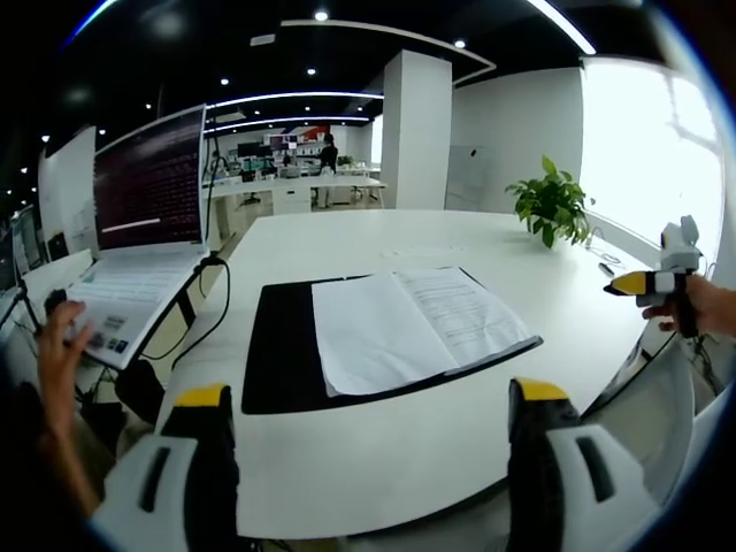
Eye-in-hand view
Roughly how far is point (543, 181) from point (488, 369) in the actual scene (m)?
0.892
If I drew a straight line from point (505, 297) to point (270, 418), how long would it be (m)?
0.509
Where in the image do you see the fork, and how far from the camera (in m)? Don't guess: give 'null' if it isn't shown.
null
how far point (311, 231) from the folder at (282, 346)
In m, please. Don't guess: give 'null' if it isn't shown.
0.583
